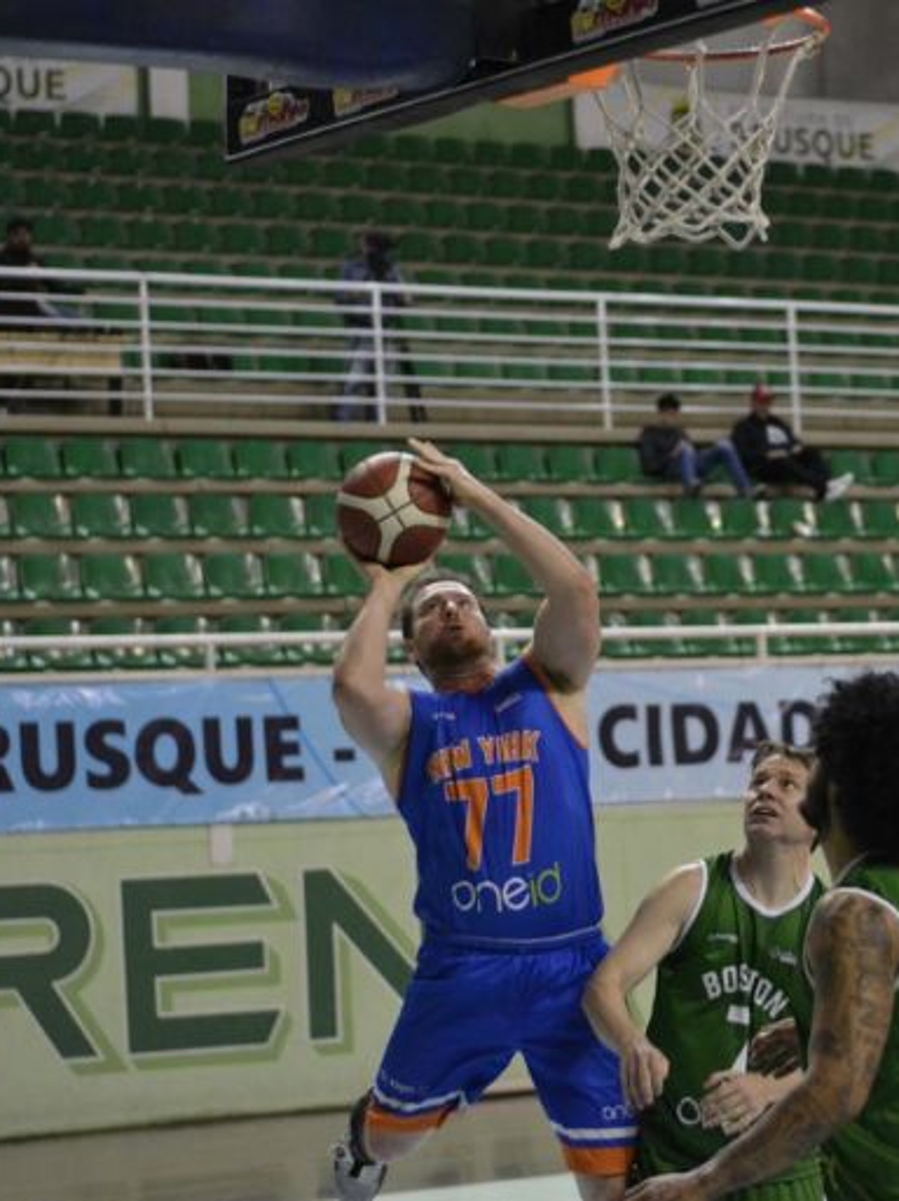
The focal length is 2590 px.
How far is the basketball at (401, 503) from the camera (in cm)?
659.8
